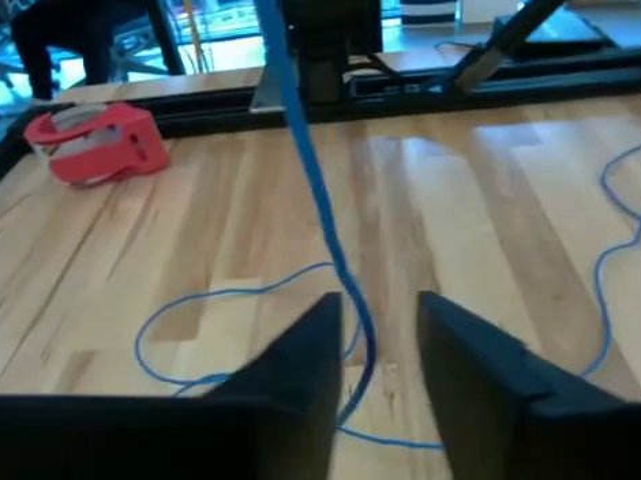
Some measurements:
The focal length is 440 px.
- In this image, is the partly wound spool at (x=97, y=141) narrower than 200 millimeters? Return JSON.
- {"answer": true}
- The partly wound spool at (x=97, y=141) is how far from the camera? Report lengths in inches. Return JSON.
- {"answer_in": 16.7}
